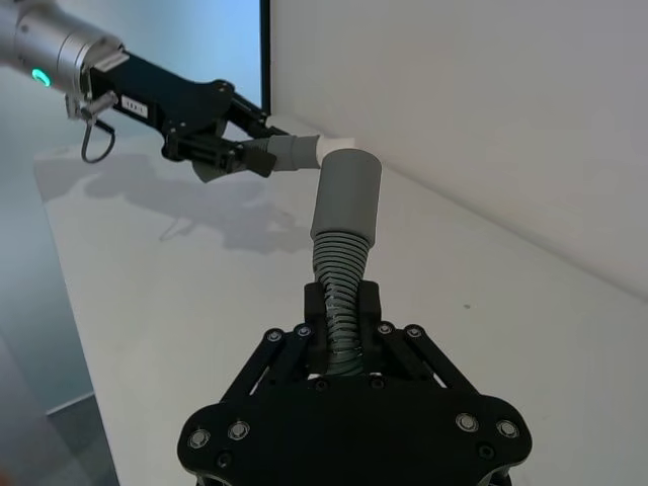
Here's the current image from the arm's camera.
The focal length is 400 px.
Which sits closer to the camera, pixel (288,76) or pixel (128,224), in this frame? Pixel (128,224) is closer to the camera.
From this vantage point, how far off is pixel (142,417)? About 0.312 metres.
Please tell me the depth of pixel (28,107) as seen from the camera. Around 0.668 metres.
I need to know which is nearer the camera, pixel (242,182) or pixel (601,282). Closer: pixel (601,282)
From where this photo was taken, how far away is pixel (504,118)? Estimated at 0.466 metres.
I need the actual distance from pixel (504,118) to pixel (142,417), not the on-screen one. Looks like 0.481 metres.
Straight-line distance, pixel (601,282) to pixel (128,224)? About 0.555 metres.
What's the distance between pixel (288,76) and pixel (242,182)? ~0.337 metres
